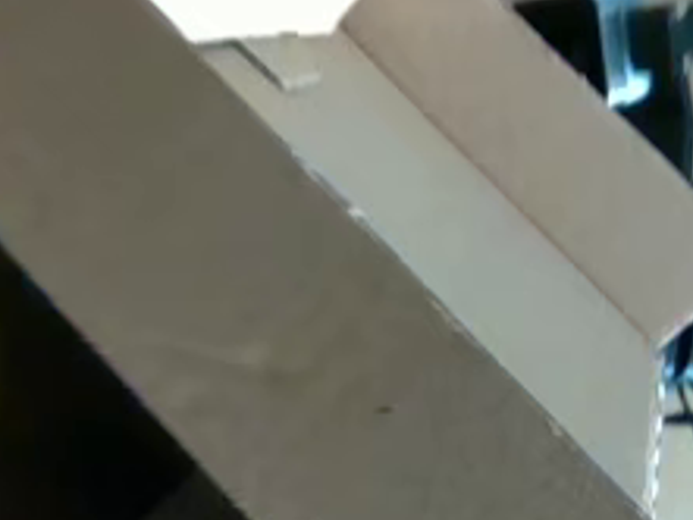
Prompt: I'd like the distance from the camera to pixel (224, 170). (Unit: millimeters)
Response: 114 millimeters

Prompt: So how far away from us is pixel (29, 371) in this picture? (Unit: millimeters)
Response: 171 millimeters

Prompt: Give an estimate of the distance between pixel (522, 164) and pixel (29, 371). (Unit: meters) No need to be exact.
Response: 0.17 meters

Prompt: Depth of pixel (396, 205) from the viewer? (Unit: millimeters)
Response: 251 millimeters

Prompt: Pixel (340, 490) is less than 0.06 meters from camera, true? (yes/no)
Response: No

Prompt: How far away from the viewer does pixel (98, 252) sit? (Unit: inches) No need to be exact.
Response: 5 inches

